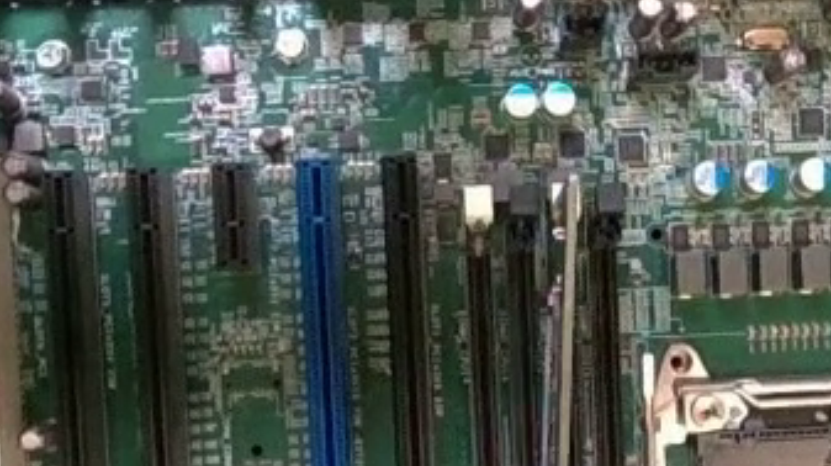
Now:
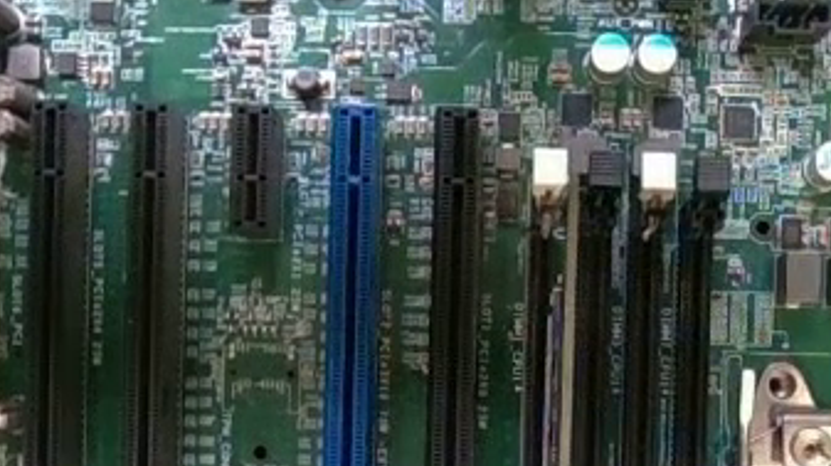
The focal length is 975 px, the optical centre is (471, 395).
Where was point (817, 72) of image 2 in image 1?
[692, 103]
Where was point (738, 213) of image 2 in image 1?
[636, 223]
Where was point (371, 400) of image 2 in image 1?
[346, 400]
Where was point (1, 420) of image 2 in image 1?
[38, 440]
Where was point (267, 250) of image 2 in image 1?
[249, 281]
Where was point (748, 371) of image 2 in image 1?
[652, 352]
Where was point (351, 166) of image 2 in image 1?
[315, 208]
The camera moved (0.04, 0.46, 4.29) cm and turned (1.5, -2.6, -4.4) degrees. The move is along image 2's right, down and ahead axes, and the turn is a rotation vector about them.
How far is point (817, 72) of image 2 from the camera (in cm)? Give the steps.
In image 1: (692, 103)
Lens distortion: small
Without the rotation = (692, 103) rotated by (-1.5, 2.6, 4.4) degrees = (758, 147)
Disparity in y = 147 - 72 = 75 px
Pixels from centre = 147 - 395 = -248 px
Depth = (focal length * move down - pixels from centre * move ahead) / disparity = (975 * 0.46 - (-248) * 4.29) / 75 = (448.5 - (-1063.92)) / 75 = 1512.42 / 75 = 20.2 cm
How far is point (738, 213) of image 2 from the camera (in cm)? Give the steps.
In image 1: (636, 223)
Lens distortion: small
Without the rotation = (636, 223) rotated by (-1.5, 2.6, 4.4) degrees = (693, 263)
Disparity in y = 263 - 213 = 50 px
Pixels from centre = 263 - 395 = -132 px
Depth = (focal length * move down - pixels from centre * move ahead) / disparity = (975 * 0.46 - (-132) * 4.29) / 50 = (448.5 - (-566.28)) / 50 = 1014.78 / 50 = 20.3 cm
